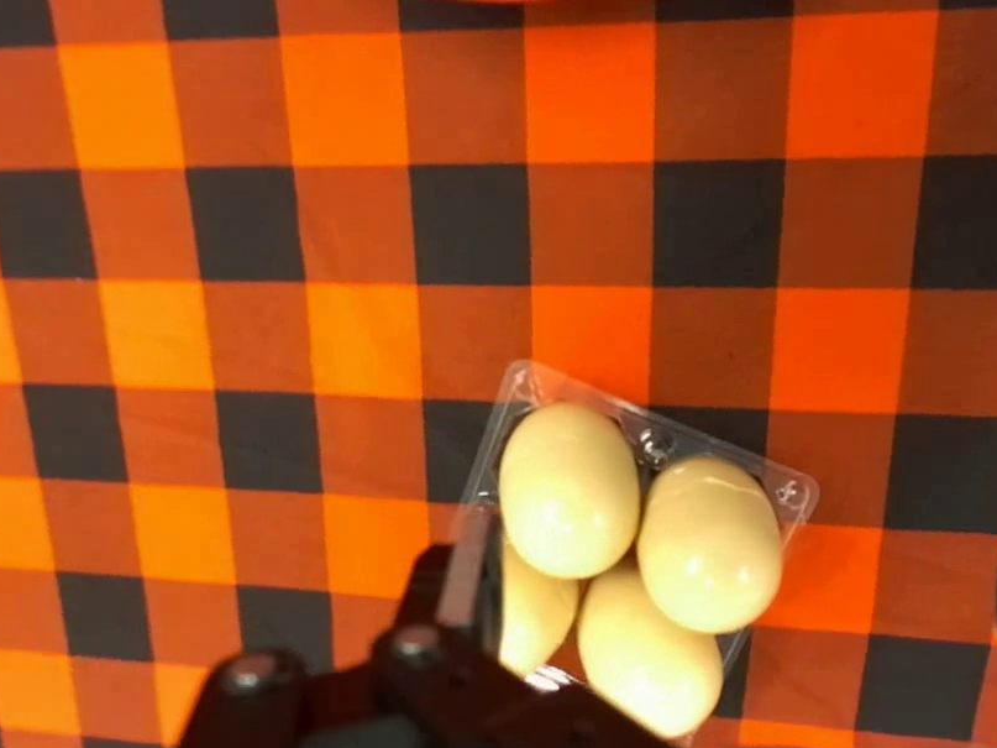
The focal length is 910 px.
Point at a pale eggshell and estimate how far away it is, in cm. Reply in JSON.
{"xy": [650, 663], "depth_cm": 27.5}
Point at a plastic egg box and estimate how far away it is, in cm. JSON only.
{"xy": [534, 385], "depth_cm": 31.4}
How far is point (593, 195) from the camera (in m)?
0.292
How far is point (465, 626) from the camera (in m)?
0.122
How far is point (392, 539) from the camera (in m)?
0.343
